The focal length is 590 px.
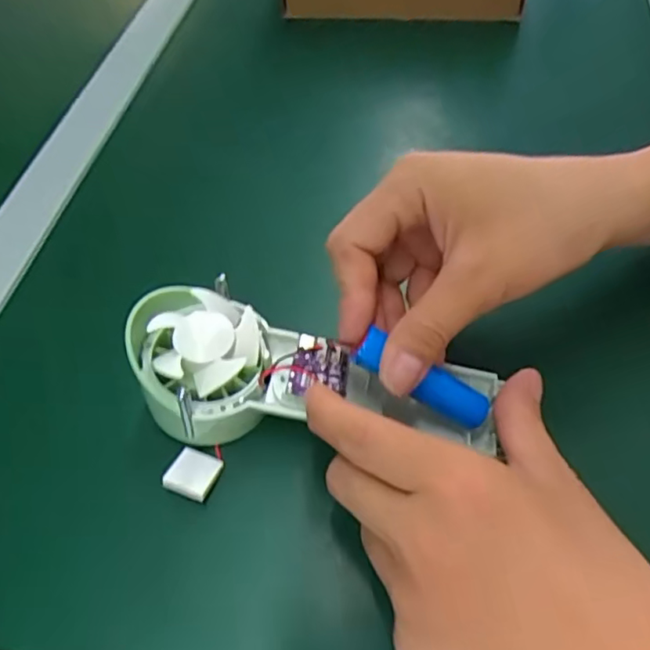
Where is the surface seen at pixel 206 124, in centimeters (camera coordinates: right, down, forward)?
(-9.3, -15.8, 46.7)

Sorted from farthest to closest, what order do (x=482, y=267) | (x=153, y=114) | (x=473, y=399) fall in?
(x=153, y=114), (x=473, y=399), (x=482, y=267)

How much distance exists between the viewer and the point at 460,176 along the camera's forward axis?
0.239 metres

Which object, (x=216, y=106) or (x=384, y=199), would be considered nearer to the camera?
(x=384, y=199)

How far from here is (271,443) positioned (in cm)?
28.7

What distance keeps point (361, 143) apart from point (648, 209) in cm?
38.4

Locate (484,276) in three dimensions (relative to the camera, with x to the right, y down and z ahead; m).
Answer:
(0.062, -0.019, 0.230)

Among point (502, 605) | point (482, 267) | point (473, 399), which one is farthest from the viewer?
point (473, 399)

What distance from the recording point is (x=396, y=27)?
50.6 cm

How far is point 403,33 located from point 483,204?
13.43 inches

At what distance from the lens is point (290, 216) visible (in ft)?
2.016

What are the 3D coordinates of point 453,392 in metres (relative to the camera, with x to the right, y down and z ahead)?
(0.057, 0.030, 0.260)

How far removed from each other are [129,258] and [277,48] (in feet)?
0.765

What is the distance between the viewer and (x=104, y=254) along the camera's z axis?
553 millimetres

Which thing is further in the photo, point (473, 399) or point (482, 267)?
point (473, 399)

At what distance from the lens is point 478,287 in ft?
0.757

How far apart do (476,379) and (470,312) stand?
60mm

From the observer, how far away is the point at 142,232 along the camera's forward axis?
54.8cm

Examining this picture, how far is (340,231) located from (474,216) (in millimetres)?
54

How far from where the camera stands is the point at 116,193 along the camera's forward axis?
1.645 ft

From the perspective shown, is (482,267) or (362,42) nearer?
(482,267)

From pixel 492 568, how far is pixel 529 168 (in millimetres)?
155

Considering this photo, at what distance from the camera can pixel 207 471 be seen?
267mm
